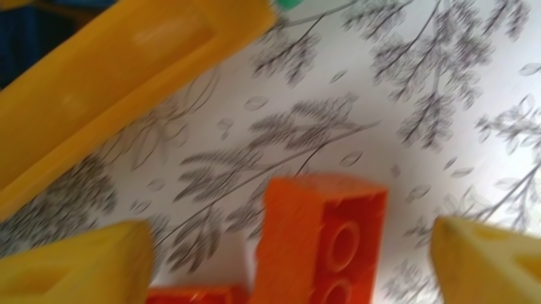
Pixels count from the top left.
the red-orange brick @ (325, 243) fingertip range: 11 mm.
